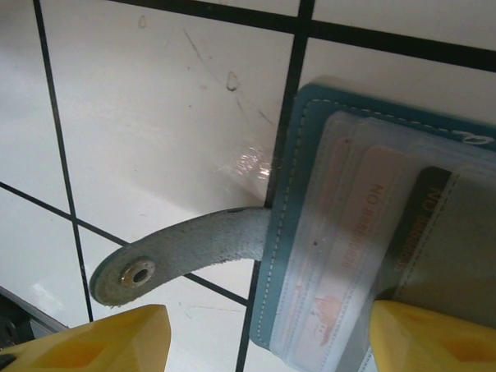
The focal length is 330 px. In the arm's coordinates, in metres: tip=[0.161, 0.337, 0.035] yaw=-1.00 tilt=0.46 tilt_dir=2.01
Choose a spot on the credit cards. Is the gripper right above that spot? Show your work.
Credit cards: at (370, 222)
Where the gripper would land: (292, 284)
Error right in the picture ≈ 0.023 m
Error up in the picture ≈ 0.030 m
Picture right, in the arm's axes = (cos(yaw), sin(yaw)) = (cos(-1.00), sin(-1.00)) = (0.540, -0.841)
Picture up, in the arm's axes = (-sin(yaw), cos(yaw)) = (0.841, 0.540)
Move = error right * picture right + error up * picture up = 0.023 * (0.540, -0.841) + 0.030 * (0.841, 0.540) = (0.038, -0.003) m
Goal = tip + move = (0.161, 0.337) + (0.038, -0.003) = (0.199, 0.334) m
Length of the move = sqrt(0.038^2 + (-0.003)^2) = 0.038 m
Lined up (within 0.02 m)? 0.038 >= 0.02, so no
